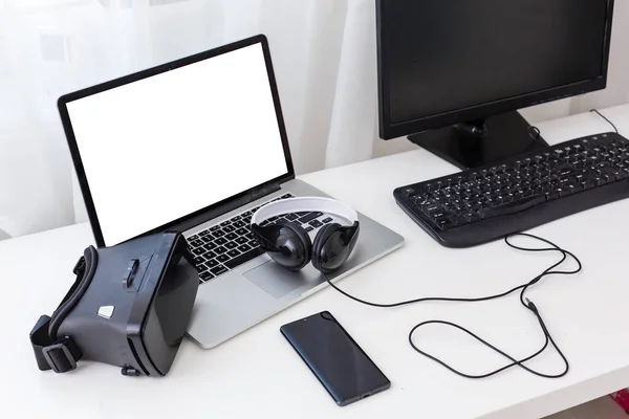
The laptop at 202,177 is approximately 0.4 m in width.
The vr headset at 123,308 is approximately 0.2 m in width.
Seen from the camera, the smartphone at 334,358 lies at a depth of 1.3 m.
